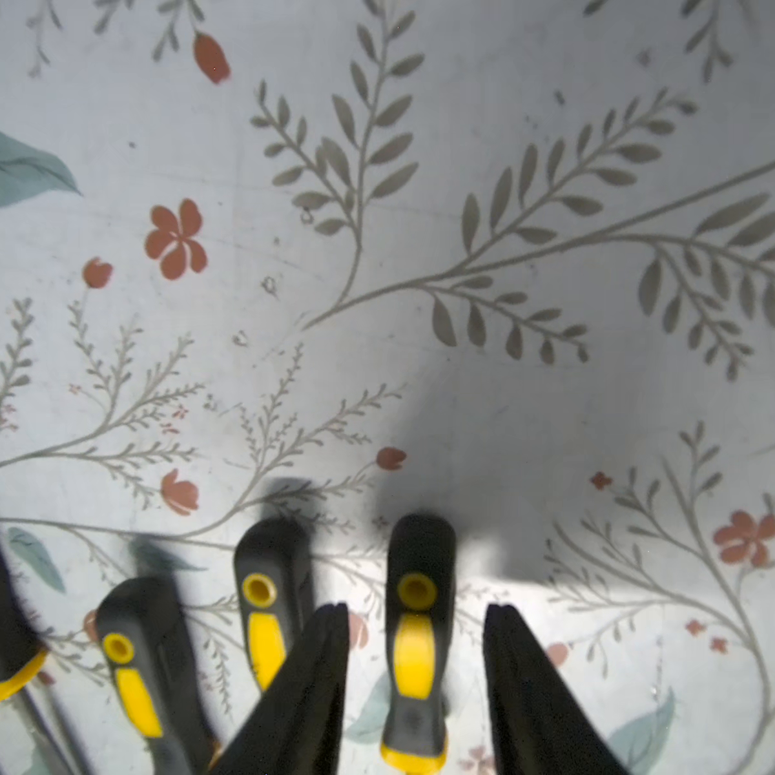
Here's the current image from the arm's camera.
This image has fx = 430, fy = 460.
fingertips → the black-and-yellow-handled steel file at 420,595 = 8 mm
